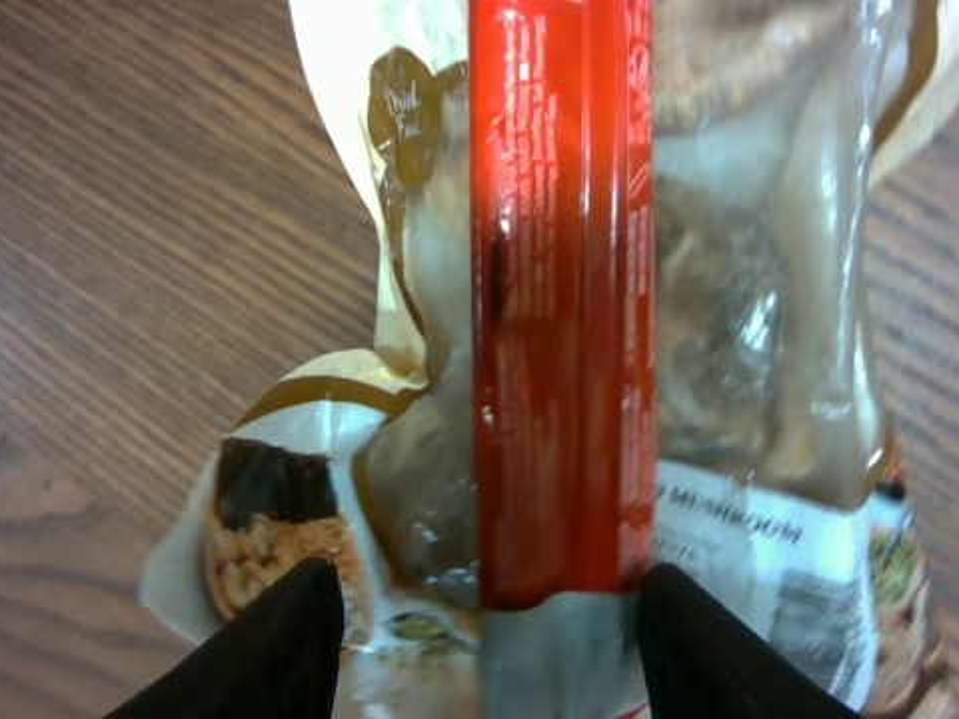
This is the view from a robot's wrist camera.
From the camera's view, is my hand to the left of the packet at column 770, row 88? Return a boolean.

true

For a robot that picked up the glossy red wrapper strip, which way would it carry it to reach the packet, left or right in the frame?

right

